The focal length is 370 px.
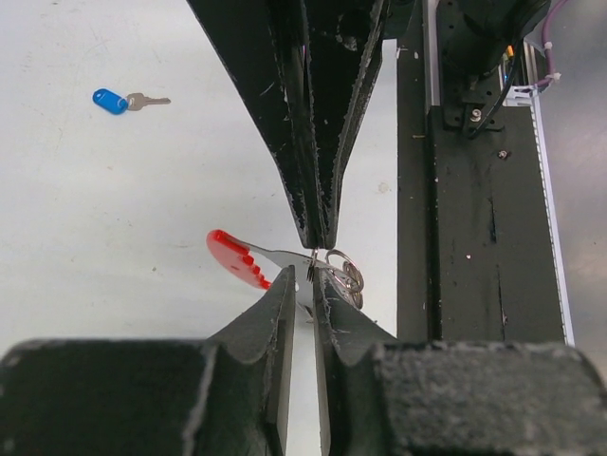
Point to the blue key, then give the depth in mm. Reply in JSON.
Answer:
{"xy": [116, 102], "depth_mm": 442}

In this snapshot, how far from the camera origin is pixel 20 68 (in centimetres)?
46.4

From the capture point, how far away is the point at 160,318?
364mm

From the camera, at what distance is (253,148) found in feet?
1.396

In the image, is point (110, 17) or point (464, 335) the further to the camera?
point (110, 17)

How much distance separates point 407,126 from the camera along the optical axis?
0.445 meters

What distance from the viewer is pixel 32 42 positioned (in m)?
0.478

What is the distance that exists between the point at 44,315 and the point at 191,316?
5.81 inches

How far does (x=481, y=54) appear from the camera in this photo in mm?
417

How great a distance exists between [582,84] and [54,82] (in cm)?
65.5

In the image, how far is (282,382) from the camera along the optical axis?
7.7 centimetres

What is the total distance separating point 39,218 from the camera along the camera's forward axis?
0.399m

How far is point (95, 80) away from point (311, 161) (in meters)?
0.462

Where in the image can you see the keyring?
(352, 274)

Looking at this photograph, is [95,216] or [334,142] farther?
[95,216]

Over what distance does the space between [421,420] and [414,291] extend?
362mm

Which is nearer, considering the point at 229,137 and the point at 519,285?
the point at 519,285

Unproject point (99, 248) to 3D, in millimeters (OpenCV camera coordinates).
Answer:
(-219, 18, 388)

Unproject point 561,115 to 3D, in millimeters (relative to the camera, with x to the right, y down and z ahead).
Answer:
(304, -138, 437)
